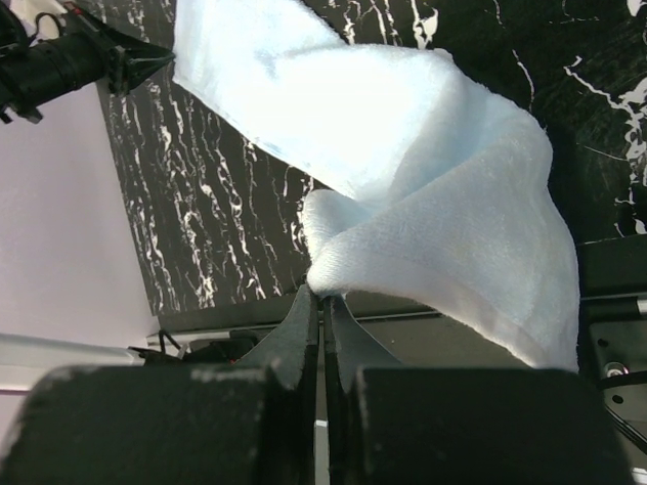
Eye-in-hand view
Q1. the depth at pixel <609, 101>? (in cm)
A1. 25.6 centimeters

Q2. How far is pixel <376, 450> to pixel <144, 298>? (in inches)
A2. 35.9 inches

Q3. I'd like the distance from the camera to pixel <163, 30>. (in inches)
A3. 24.2 inches

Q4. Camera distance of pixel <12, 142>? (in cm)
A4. 74.7 centimeters

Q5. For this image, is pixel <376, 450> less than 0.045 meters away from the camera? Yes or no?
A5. yes

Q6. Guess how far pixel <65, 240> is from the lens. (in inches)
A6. 30.4 inches

